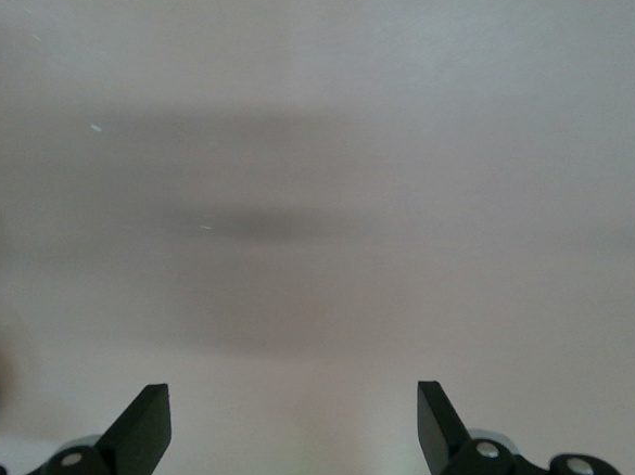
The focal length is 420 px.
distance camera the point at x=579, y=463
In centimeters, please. 9.4 centimeters
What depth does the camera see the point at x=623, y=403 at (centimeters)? 51.8 centimeters
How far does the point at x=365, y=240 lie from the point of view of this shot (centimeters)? 47.7 centimeters
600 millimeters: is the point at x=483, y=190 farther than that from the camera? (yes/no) No
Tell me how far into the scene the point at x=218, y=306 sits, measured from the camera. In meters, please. 0.527 meters
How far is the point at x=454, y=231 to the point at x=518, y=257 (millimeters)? 79 millimeters
